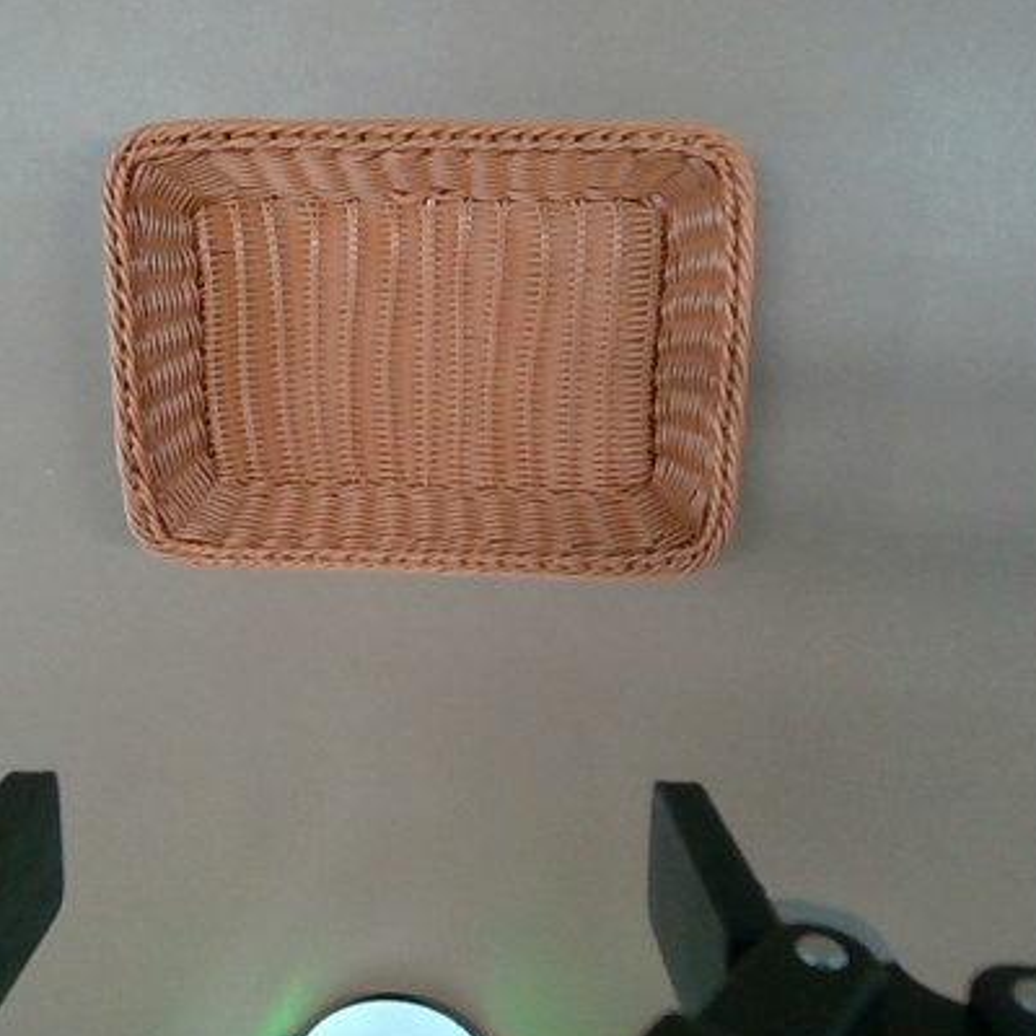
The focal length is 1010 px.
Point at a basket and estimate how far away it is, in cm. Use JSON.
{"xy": [415, 343], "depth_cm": 60.5}
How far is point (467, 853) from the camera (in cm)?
68.2
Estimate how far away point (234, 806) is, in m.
0.683
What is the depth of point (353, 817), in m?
0.680
